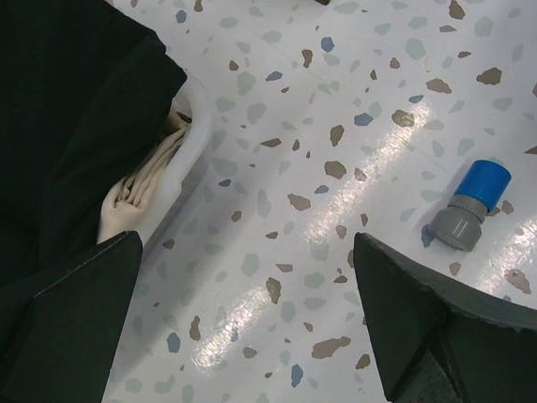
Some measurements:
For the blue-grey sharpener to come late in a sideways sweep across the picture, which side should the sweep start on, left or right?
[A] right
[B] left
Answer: [B] left
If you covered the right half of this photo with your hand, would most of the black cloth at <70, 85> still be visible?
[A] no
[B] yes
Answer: [B] yes
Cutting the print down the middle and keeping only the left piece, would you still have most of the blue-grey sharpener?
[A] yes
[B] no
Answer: [B] no
